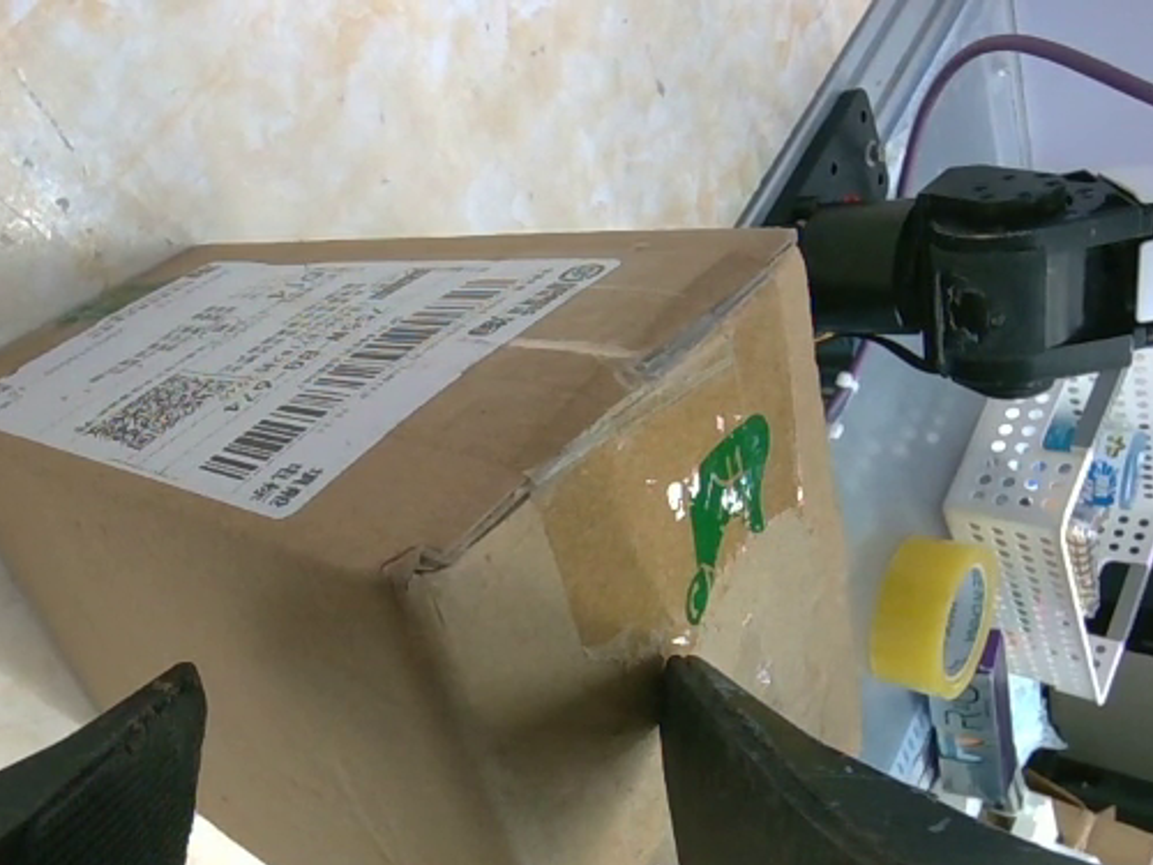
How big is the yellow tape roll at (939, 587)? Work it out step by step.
Real size ≈ 10.1 cm
Opposite edges: (914, 687), (953, 543)
Size in the image = sqrt((953 - 914)^2 + (687 - 543)^2) = 149 px
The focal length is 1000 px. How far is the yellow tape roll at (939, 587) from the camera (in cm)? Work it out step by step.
Distance from the camera = focal length * real size / size in the image = 1000 * 10.1 / 149 = 67.8 cm
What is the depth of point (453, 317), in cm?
16.9
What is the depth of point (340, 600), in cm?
12.2
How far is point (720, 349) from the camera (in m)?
0.143
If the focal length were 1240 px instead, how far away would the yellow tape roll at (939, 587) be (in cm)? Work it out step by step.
Distance from the camera = focal length * real size / size in the image = 1240 * 10.1 / 149 = 84.1 cm
